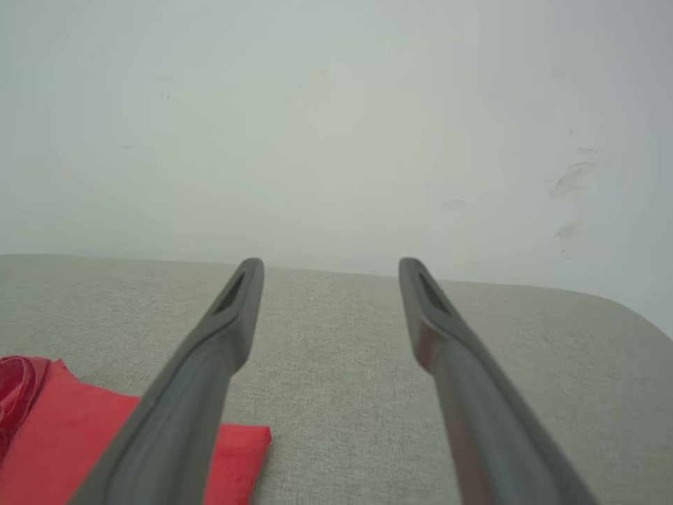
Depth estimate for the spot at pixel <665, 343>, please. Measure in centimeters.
36.8 cm.

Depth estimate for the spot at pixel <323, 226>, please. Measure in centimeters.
68.6 cm.

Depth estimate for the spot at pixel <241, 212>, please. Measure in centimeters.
70.0 cm.

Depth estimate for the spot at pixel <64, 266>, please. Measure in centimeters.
52.5 cm.

